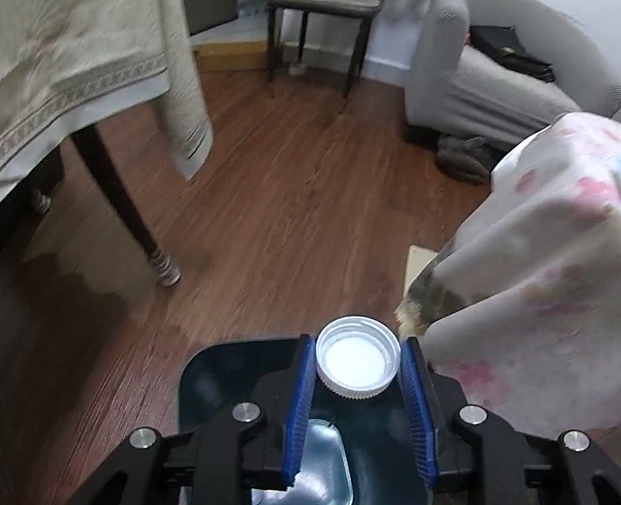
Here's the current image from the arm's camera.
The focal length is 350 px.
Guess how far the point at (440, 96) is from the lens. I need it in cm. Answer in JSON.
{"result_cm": 96.6}
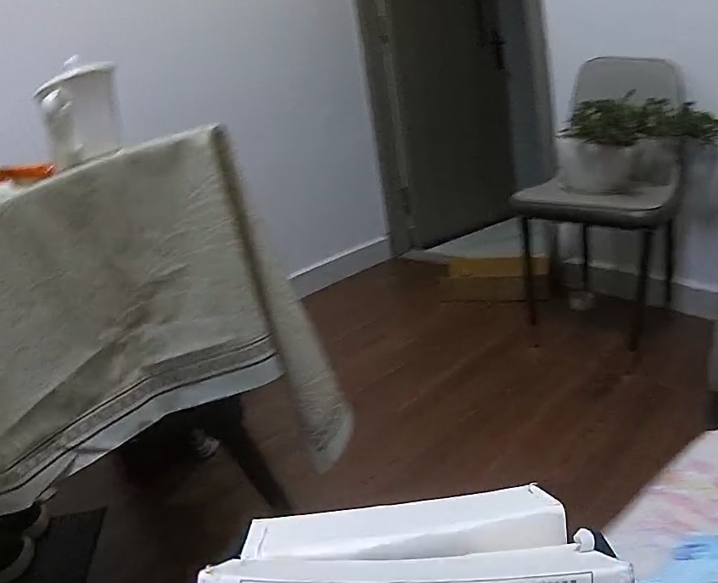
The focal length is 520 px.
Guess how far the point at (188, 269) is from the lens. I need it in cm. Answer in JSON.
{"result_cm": 52.0}
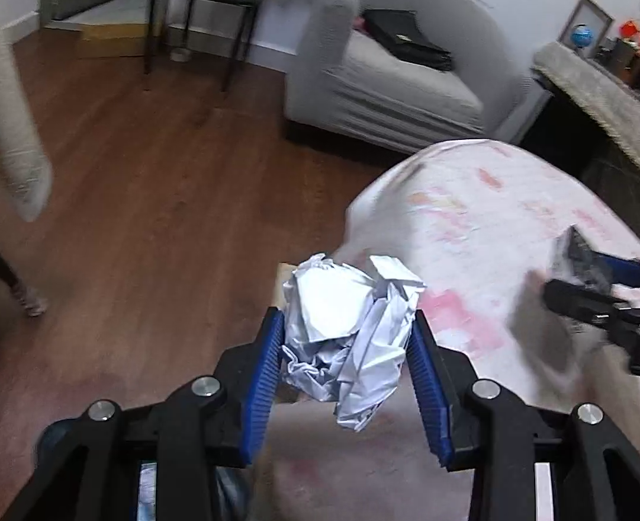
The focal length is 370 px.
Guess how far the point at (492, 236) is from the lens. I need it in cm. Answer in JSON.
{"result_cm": 25.2}
